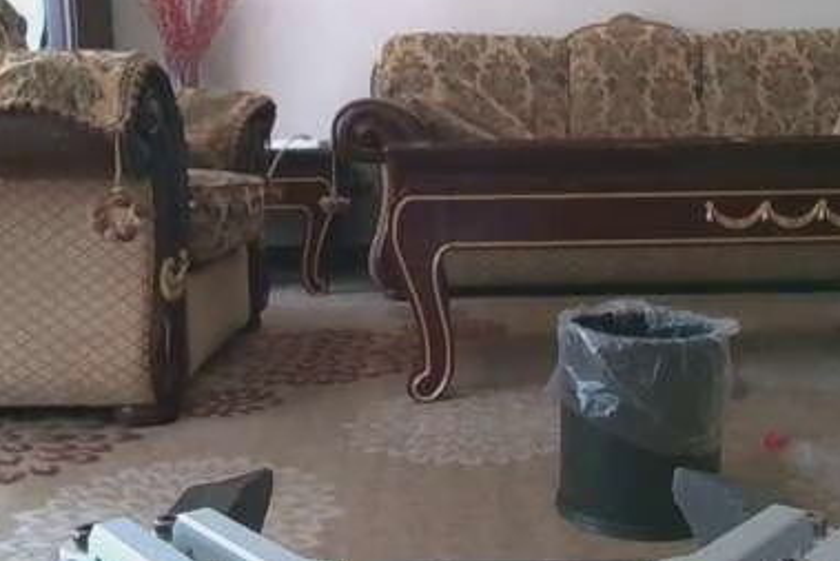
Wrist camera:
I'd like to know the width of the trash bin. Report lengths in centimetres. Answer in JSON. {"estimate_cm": 20.9}
